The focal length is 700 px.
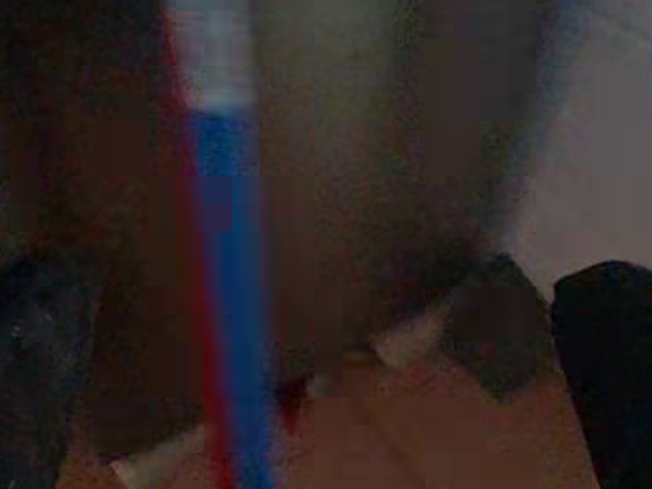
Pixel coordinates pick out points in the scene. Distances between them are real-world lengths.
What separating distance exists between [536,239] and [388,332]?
0.24 meters

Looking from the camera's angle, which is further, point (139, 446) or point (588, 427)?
point (139, 446)

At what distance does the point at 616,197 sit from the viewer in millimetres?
860

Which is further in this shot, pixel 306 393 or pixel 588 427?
pixel 306 393

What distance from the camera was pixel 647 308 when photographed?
8.4cm

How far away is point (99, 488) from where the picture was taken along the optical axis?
2.878 ft

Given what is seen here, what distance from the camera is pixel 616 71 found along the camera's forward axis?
805 mm

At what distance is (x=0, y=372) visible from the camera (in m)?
0.07

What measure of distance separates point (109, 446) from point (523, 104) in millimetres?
635

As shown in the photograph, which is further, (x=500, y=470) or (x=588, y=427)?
(x=500, y=470)

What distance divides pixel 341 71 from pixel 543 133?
1.268 ft

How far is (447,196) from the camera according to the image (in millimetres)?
872

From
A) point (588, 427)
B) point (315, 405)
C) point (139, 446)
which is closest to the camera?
point (588, 427)

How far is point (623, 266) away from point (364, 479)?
0.87 m

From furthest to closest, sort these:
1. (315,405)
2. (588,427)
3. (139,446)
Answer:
1. (315,405)
2. (139,446)
3. (588,427)

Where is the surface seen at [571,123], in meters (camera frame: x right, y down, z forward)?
(0.297, -0.148, 0.880)

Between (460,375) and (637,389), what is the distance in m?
0.98

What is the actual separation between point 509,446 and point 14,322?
96.5 cm

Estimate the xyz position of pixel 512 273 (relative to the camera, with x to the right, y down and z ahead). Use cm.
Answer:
(26.7, 4.3, 103.4)

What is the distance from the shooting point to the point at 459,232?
0.94m

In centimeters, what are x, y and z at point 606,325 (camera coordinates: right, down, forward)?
(3.5, 1.0, 9.0)

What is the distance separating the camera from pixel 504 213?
0.98m

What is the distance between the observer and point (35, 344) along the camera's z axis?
0.249 ft
